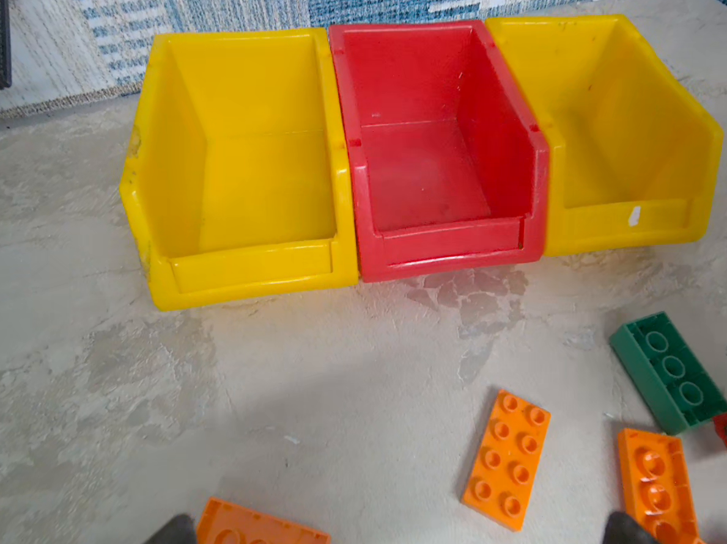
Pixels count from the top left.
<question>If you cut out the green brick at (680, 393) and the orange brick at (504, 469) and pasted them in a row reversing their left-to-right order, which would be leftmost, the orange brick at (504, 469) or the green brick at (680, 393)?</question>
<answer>The green brick</answer>
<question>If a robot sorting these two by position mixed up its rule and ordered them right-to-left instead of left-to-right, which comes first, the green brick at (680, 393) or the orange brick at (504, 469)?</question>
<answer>The green brick</answer>
